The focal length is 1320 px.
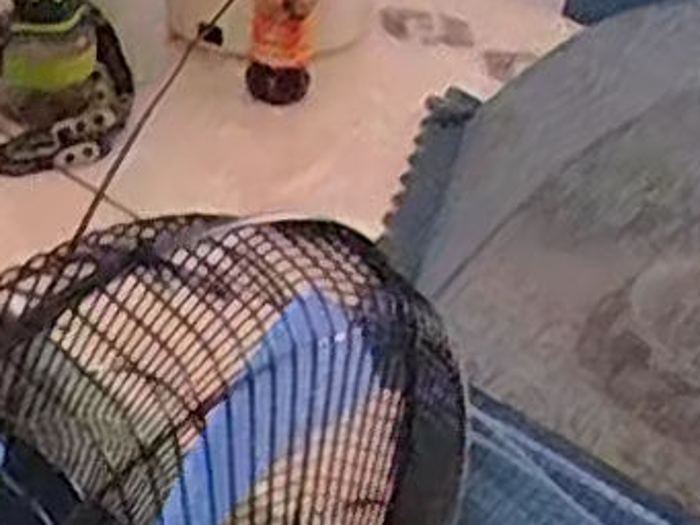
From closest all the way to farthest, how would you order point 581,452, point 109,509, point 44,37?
1. point 109,509
2. point 581,452
3. point 44,37

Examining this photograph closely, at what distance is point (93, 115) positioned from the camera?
1282 millimetres

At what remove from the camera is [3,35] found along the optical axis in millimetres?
1250

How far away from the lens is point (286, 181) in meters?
1.244

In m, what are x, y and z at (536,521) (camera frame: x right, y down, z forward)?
(0.079, 0.111, 0.588)

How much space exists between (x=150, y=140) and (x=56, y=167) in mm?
102

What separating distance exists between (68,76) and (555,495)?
83.3 centimetres

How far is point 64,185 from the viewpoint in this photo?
1.197 m

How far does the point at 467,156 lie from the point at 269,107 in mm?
248

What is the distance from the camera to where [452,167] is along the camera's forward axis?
4.470ft

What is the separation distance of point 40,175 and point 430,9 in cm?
68.6

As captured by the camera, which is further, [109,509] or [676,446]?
[676,446]

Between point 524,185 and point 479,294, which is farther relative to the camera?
point 524,185

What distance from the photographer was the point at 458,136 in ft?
4.464

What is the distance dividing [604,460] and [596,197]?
8.74 inches

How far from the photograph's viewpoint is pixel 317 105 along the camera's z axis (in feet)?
4.823

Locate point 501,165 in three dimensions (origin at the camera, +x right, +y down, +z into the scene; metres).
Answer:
(0.150, -0.098, 1.340)

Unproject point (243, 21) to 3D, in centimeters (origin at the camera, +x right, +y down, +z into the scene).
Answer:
(-11.7, -26.5, 143.7)

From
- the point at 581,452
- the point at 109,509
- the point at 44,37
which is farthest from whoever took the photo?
the point at 44,37

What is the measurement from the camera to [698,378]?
3.081 feet

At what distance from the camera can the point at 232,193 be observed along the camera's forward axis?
125.0 centimetres

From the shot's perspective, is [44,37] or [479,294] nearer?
[479,294]

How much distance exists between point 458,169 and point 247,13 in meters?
0.292
